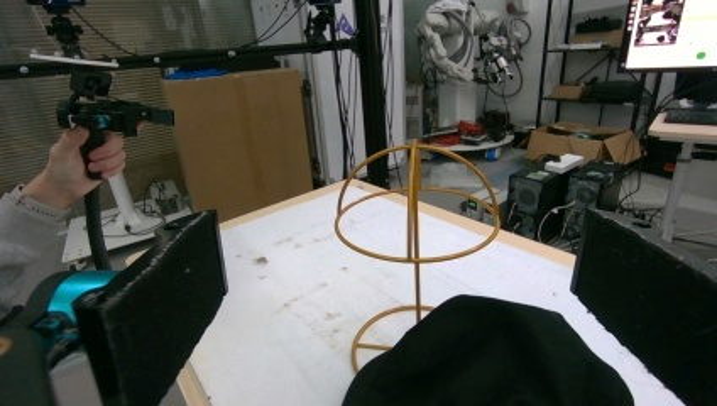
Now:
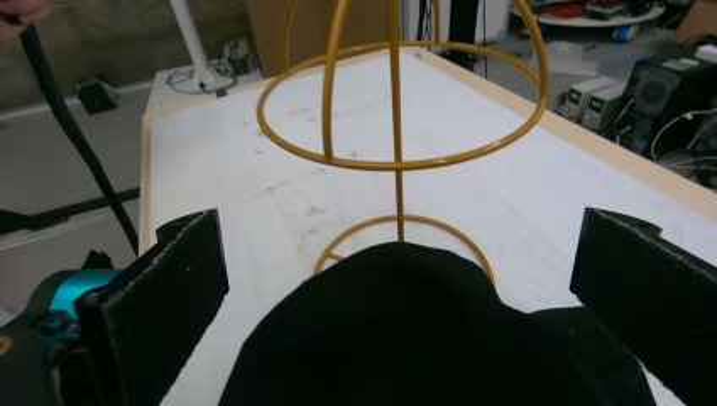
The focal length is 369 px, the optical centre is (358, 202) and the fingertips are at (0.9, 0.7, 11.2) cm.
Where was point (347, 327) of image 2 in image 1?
[450, 344]
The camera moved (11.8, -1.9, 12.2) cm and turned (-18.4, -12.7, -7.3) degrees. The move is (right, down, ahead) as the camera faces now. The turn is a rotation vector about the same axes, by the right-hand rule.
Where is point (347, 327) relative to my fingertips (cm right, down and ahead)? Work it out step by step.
Match in image 1: (450, 344)
Lens distortion: small
Without the rotation = (450, 344) rotated by (18.4, 12.7, 7.3) degrees = (521, 240)
Shift in x = 521 - 347 = 174 px
Pixels from centre = 521 - 358 = 163 px
Depth = (focal length · move right - pixels from centre · move ahead) / shift = (369 · 11.8 - 163 · 12.2) / 174 = (4354.2 - 1988.6) / 174 = 2365.6 / 174 = 13.6 cm
Right of the camera = (x - centre x) · depth / focal length = (347 - 358) · 13.6 / 369 = -0.4 cm
Down from the camera = (y - centre y) · depth / focal length = (327 - 202) · 13.6 / 369 = 4.6 cm
From the fingertips = (right, down, depth) - fingertips = (-0.4, 4.6, 13.6) - (0.9, 0.7, 11.2) = (-1.3, 3.9, 2.4) cm
Is that point where the fingertips would close? no
